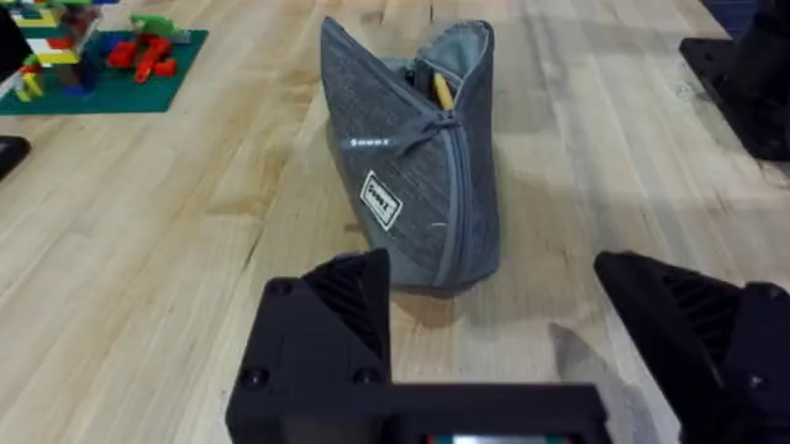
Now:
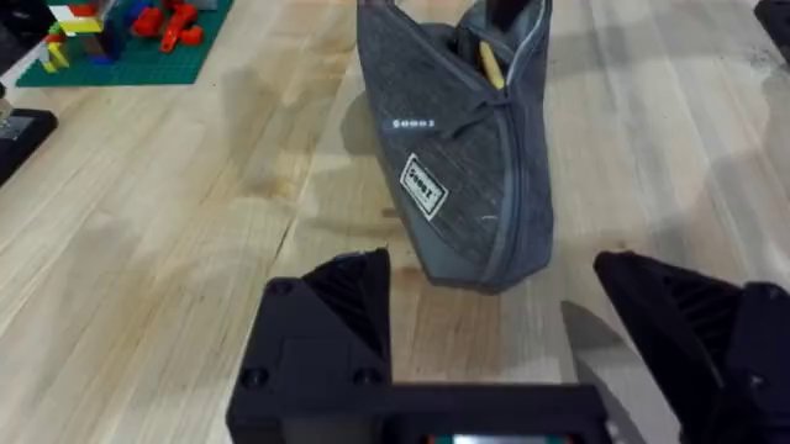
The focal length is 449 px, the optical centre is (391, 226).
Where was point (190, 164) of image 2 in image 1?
[162, 186]
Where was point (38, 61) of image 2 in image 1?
[13, 90]
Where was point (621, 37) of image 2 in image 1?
[564, 71]
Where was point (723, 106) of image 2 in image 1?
[653, 130]
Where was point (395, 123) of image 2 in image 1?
[353, 142]
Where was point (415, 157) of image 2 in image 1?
[373, 173]
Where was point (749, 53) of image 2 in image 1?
[675, 84]
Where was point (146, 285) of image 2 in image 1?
[116, 299]
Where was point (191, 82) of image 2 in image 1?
[164, 110]
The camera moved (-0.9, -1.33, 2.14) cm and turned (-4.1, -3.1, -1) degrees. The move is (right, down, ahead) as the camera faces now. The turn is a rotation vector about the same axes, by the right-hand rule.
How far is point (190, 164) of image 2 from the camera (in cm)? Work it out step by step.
Match in image 1: (162, 186)
Lens distortion: small
Corrected for the turn = (162, 186) rotated by (4.1, 3.1, 1) degrees = (191, 151)
Parallax in y = 151 - 164 = -13 px
Pixels from centre = 151 - 226 = -75 px
Depth = (focal length · move down - pixels from centre · move ahead) / parallax = (449 · (-1.33) - (-75) · 2.14) / (-13) = (-597.17 - (-160.5)) / (-13) = -436.67 / (-13) = 33.6 cm
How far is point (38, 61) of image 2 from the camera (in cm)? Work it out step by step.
Match in image 1: (13, 90)
Lens distortion: small
Corrected for the turn = (13, 90) rotated by (4.1, 3.1, 1) degrees = (47, 54)
Parallax in x = 47 - 38 = 9 px, too small to triangulate
Depth ≈ 41.6 cm
